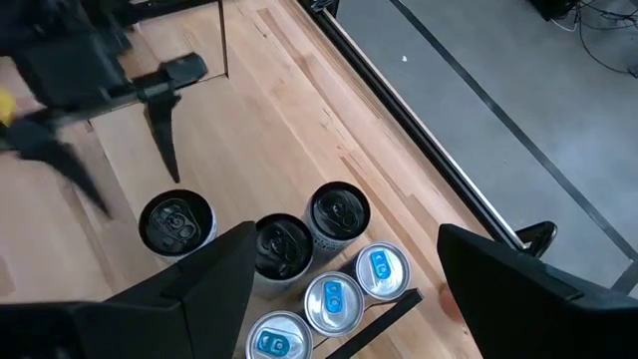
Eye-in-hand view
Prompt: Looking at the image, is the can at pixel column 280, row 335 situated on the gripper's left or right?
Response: Left

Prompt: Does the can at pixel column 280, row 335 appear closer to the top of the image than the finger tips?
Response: No

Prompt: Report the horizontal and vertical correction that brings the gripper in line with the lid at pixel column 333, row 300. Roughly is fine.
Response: Left 0 cm; down 13 cm

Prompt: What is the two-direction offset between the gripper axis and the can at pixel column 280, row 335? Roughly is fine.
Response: Left 5 cm; down 15 cm

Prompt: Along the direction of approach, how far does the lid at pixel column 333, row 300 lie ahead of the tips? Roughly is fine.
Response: Around 12 cm

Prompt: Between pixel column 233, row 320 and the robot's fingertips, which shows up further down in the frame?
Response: Pixel column 233, row 320

